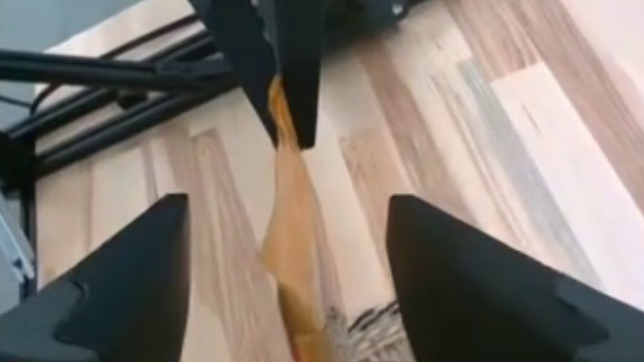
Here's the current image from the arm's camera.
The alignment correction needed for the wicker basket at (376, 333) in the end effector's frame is 94 mm to the right and 254 mm down.
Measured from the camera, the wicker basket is 450 mm away.
